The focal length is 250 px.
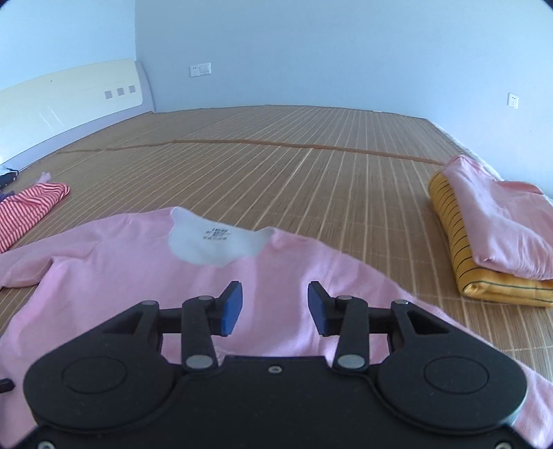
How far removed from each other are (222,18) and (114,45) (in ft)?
2.87

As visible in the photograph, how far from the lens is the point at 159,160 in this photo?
2.055 ft

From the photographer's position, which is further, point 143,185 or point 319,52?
point 319,52

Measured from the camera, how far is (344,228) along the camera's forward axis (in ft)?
1.08

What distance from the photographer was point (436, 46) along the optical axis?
0.98 metres

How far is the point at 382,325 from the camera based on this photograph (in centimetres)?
8.6

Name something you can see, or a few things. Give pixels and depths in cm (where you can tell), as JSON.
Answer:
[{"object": "mat", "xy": [276, 165], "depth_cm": 53.7}, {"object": "collar", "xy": [214, 241], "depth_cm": 31.0}, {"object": "headboard", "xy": [62, 107]}]

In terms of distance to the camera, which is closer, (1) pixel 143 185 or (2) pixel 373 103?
(1) pixel 143 185

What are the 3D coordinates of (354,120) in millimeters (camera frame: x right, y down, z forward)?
(348, -464, 1018)

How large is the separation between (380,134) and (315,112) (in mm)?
490

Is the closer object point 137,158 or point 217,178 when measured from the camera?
point 217,178

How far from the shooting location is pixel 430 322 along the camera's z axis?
73 mm

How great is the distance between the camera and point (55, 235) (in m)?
0.32

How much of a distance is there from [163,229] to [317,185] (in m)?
0.26

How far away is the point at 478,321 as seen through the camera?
0.598 ft

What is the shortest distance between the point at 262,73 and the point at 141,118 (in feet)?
2.91

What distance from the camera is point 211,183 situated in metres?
0.47

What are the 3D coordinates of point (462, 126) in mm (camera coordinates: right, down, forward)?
(1154, -616, 1181)
